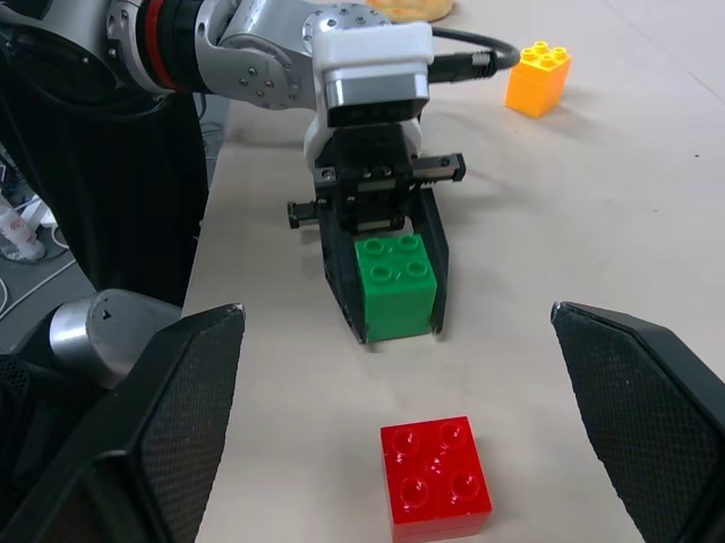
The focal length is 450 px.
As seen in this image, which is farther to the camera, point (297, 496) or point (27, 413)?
point (27, 413)

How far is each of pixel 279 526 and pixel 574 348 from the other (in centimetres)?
12.8

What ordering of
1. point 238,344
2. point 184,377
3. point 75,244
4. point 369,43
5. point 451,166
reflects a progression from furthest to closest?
point 75,244
point 451,166
point 369,43
point 238,344
point 184,377

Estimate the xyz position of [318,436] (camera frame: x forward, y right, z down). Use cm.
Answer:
(18.5, -1.6, 6.9)

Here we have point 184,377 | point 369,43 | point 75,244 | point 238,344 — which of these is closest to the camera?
point 184,377

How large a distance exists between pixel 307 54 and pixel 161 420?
0.723 ft

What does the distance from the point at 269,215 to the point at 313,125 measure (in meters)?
0.069

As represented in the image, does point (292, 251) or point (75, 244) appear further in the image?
point (75, 244)

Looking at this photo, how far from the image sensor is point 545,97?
1.052 feet

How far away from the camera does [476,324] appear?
21.6cm

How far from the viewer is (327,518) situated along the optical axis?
16.5 cm

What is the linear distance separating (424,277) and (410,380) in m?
0.048

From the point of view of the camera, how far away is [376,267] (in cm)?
19.2

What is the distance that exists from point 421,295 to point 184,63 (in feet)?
0.639

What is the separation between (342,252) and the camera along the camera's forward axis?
0.214 meters

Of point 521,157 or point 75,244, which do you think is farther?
point 75,244

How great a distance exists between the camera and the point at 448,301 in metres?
0.226

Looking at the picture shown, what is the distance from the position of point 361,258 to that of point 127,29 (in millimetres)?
193

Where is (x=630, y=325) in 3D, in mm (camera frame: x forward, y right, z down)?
(79, 48, 10)

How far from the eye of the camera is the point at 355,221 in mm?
235

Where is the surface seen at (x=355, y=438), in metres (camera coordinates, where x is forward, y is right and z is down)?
(0.183, -0.001, 0.069)

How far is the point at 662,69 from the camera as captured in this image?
0.369m

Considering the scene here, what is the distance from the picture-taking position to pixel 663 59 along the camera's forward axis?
38.1 centimetres
